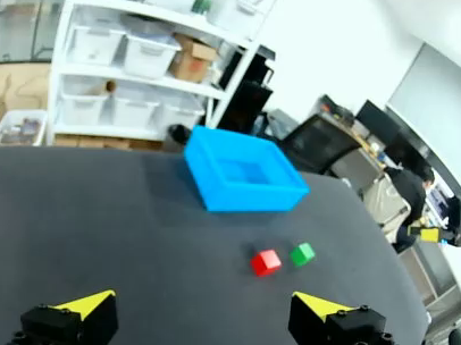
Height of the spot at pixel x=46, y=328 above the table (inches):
6.7
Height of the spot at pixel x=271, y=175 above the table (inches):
0.7
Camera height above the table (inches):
10.5
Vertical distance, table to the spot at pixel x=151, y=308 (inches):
0.0
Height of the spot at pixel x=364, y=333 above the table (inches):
8.8
